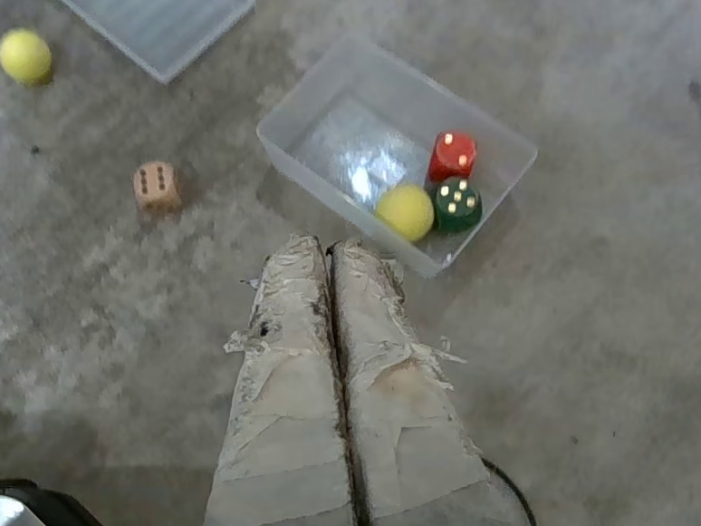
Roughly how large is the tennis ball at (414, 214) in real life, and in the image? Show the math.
Real size ≈ 6.4 cm
Edge pixels: (386, 192), (431, 228)
Size in the image = sqrt((431 - 386)^2 + (228 - 192)^2) = 58 px
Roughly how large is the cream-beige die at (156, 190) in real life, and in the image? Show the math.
Real size ≈ 6.0 cm
Edge pixels: (152, 161), (160, 211)
Size in the image = sqrt((160 - 152)^2 + (211 - 161)^2) = 51 px
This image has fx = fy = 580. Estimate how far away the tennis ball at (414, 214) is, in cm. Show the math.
Distance = focal length * real size / size in the image = 580 * 6.4 / 58 = 64.0 cm
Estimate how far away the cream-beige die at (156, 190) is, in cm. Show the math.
Distance = focal length * real size / size in the image = 580 * 6.0 / 51 = 68.2 cm
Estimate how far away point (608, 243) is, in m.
0.665
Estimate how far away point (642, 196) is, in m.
0.677
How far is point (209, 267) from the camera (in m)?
0.700
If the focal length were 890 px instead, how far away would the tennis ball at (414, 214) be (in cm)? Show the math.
Distance = focal length * real size / size in the image = 890 * 6.4 / 58 = 98.2 cm
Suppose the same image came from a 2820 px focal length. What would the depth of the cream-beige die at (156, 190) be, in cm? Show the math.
Distance = focal length * real size / size in the image = 2820 * 6.0 / 51 = 331.8 cm
